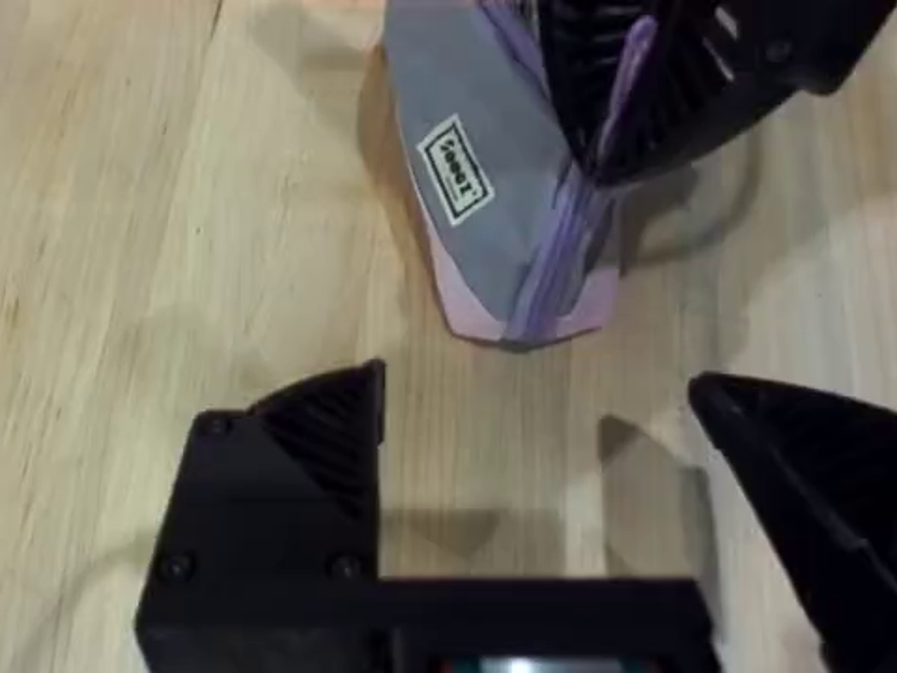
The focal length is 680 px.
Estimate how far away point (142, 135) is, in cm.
31.8
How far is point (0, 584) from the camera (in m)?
0.257
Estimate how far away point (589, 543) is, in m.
0.269
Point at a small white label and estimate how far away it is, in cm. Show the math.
Pixel: (460, 180)
Edges: (435, 180), (475, 161)
Apparent size = √((475 − 435)² + (180 − 161)²) = 44 px
Physical size ≈ 1.7 cm
Depth = focal length × physical size ÷ apparent size = 680 × 1.7 ÷ 44 = 26.3 cm
